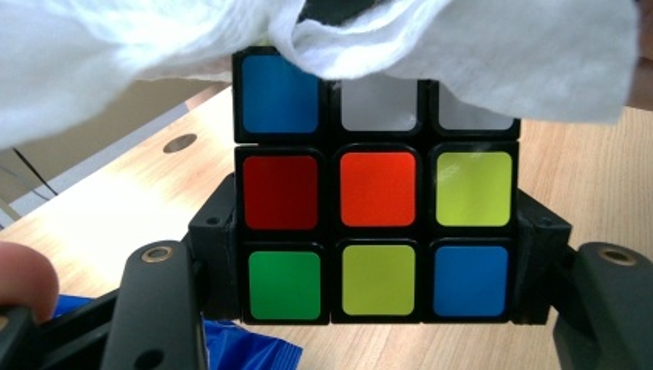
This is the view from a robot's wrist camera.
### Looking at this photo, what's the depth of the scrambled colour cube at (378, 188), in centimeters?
7.4 centimeters

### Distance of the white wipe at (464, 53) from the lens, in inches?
2.5 inches

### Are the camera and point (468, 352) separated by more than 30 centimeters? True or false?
false

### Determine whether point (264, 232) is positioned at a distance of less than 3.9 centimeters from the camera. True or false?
false

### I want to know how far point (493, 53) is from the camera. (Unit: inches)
2.5 inches

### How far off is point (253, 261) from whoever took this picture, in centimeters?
7.7 centimeters

